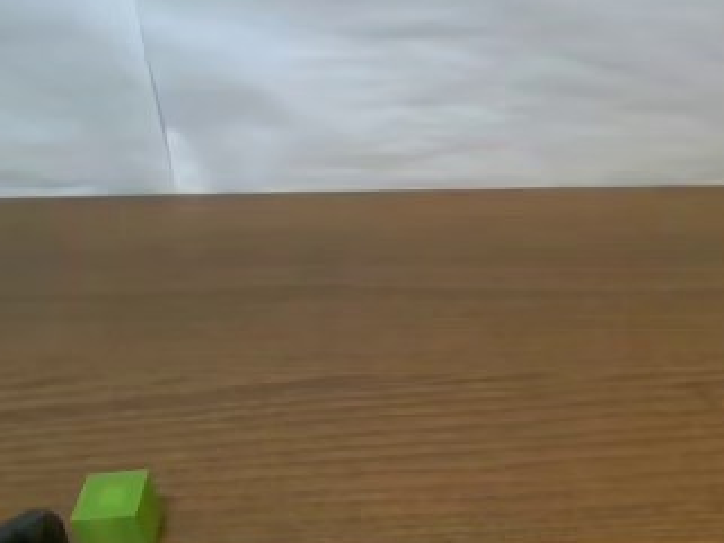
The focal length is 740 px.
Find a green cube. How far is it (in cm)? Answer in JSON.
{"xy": [120, 505], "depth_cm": 29.9}
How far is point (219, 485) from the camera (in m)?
0.348
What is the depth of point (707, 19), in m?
0.555
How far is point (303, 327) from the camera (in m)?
0.460
